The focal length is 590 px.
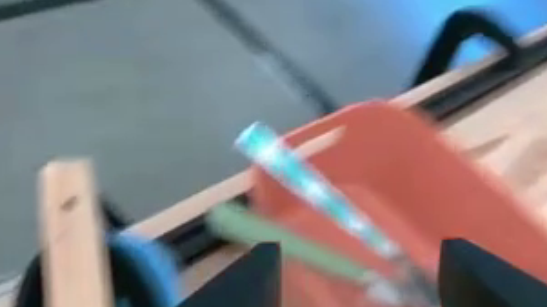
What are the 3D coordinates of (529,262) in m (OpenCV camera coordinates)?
(0.166, 0.071, 0.369)

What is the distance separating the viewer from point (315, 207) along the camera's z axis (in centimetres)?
34.9

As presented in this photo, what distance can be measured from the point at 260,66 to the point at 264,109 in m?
0.21

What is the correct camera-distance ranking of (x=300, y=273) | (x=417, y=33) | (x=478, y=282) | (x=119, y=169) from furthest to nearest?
(x=417, y=33), (x=119, y=169), (x=300, y=273), (x=478, y=282)

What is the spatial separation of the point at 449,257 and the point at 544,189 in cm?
45.6

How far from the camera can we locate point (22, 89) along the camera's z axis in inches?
65.43

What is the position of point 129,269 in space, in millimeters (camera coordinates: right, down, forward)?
(-58, 47, 241)

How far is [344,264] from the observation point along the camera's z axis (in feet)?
1.12

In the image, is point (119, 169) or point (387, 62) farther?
point (387, 62)

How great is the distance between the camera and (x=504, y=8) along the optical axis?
2.60 meters

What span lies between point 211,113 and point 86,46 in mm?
453

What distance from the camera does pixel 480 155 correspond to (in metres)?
0.52

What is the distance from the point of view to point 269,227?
0.33 metres

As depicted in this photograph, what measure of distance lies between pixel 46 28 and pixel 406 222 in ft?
5.58

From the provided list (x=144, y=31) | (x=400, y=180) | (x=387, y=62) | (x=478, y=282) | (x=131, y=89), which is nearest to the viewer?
(x=478, y=282)

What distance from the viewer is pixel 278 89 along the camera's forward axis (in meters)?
1.89

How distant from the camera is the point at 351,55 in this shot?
2104 millimetres

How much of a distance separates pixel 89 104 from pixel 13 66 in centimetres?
25.7

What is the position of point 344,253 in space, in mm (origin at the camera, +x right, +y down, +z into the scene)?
(44, 61, 356)

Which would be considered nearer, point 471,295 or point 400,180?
point 471,295

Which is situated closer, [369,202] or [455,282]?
[455,282]

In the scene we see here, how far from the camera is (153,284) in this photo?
0.791 ft

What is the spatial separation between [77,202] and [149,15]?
1.89 meters
